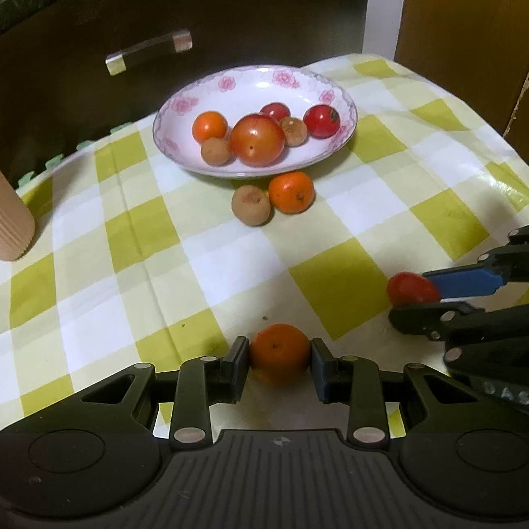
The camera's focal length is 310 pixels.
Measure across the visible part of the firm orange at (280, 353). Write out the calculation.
Physical size ≈ 3.1 cm
Edges: (280, 324), (280, 385)
Apparent size = 385 - 324 = 61 px
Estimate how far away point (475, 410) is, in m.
0.062
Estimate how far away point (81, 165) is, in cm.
26.3
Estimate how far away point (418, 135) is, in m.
0.268
